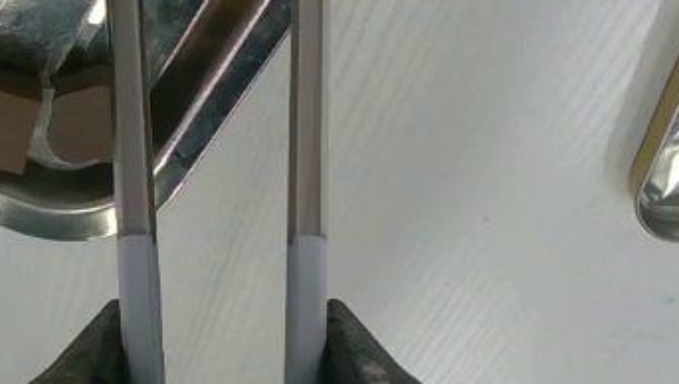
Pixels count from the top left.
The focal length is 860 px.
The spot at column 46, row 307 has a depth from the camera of 11.0 in.
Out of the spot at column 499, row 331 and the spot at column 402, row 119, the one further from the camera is the spot at column 499, row 331.
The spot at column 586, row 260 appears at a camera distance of 11.9 in.
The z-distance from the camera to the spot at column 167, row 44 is 8.9 in.
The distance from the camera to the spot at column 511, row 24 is 9.4 in.
